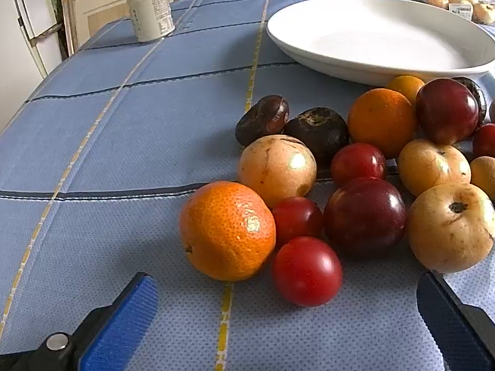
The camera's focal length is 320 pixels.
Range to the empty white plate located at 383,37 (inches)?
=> approximately 13.6 in
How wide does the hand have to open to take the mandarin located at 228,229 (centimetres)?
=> approximately 4.4 cm
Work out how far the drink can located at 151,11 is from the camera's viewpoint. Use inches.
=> approximately 15.4 in
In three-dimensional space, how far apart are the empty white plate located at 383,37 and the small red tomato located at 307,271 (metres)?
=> approximately 0.322 m
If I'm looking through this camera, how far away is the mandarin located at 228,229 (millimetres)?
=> approximately 130 mm
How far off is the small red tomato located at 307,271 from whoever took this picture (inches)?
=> approximately 5.2 in
